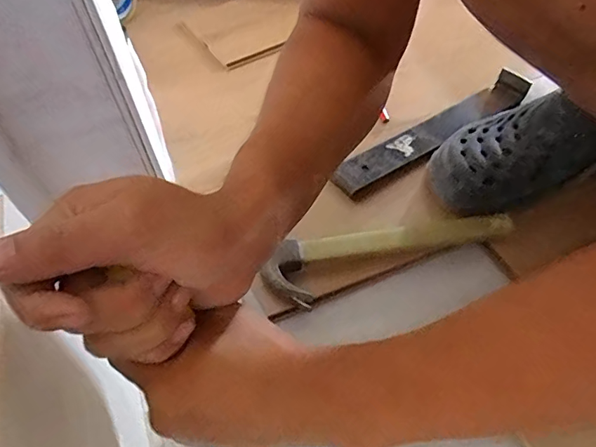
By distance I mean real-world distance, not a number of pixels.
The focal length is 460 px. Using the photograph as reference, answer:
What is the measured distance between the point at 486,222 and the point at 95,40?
42.0 cm

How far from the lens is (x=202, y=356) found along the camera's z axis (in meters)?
0.248

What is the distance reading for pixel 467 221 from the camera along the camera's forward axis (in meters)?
0.518

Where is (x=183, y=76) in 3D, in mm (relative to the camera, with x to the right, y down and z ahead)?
(-188, -241, 748)

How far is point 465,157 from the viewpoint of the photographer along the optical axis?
0.524 metres

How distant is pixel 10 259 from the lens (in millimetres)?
192

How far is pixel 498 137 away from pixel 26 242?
1.612 feet

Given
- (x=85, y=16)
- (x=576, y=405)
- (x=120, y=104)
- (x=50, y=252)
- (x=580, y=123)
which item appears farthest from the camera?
(x=580, y=123)

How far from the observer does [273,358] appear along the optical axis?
0.856 feet

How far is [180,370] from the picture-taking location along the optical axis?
243 mm

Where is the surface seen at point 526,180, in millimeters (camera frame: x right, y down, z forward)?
(250, -47, 508)

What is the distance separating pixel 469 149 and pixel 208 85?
0.418 m

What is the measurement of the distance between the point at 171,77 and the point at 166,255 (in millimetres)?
616

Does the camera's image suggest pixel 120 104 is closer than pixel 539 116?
Yes

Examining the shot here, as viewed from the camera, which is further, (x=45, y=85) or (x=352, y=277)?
(x=352, y=277)

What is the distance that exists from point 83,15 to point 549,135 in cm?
46.2

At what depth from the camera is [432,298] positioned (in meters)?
0.482

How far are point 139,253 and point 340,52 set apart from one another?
23.2 centimetres

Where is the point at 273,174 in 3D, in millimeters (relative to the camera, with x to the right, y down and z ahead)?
(-15, -30, 276)

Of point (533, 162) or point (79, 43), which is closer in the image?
point (79, 43)

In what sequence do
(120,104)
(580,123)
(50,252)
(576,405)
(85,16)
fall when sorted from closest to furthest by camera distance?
(50,252), (576,405), (85,16), (120,104), (580,123)

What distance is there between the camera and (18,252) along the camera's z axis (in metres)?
0.193

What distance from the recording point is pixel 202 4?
2.928 ft
